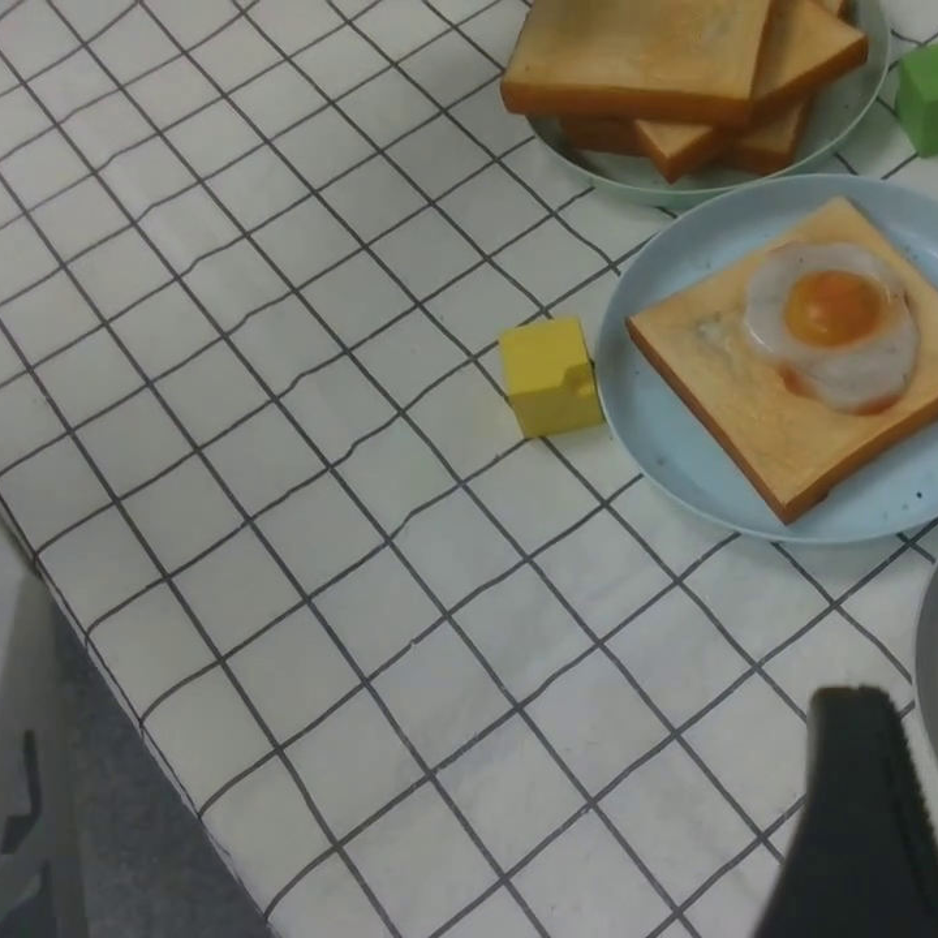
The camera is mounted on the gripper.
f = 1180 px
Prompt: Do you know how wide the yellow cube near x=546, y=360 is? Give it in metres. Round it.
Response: About 0.04 m

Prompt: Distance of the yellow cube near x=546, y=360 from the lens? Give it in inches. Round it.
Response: About 19 in

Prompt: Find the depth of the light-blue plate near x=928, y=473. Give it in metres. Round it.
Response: About 0.48 m

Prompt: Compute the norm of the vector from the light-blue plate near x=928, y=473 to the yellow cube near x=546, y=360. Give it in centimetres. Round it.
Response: About 16 cm

